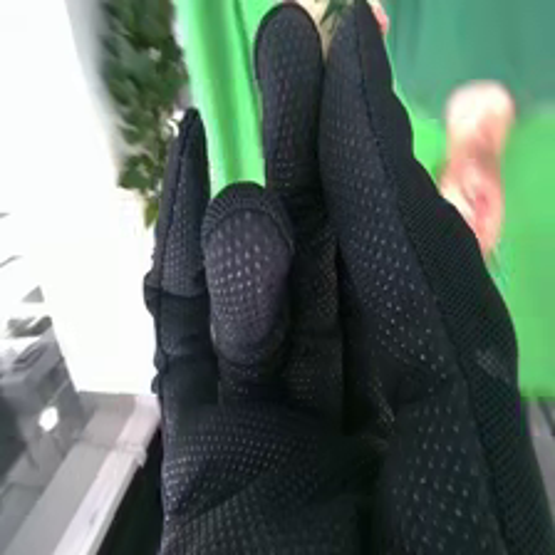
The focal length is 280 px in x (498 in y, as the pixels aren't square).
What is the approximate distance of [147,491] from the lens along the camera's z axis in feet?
7.521

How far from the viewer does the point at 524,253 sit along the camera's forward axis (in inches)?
38.13

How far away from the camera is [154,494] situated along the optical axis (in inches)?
92.39

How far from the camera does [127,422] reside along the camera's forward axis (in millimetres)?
2381

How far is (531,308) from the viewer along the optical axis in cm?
100.8

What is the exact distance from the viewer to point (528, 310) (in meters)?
1.012
